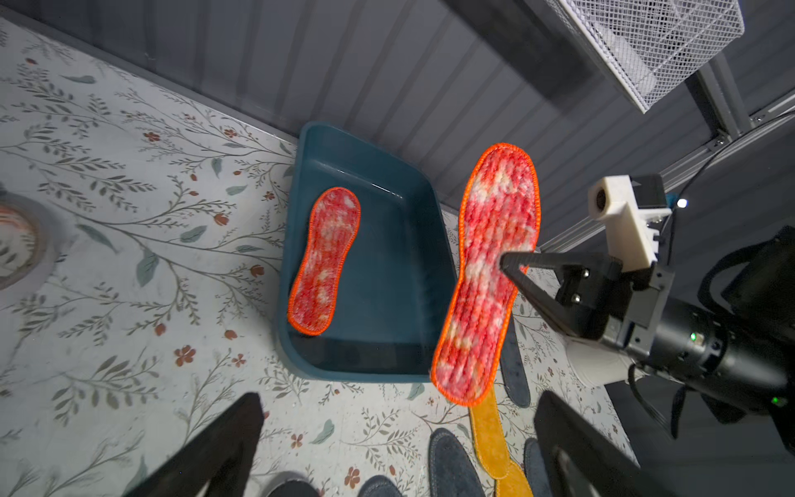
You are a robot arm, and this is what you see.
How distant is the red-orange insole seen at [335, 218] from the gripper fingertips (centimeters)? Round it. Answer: roughly 35 centimetres
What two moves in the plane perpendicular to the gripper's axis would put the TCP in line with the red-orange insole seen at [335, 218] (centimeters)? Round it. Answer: left by 9 centimetres, then down by 6 centimetres
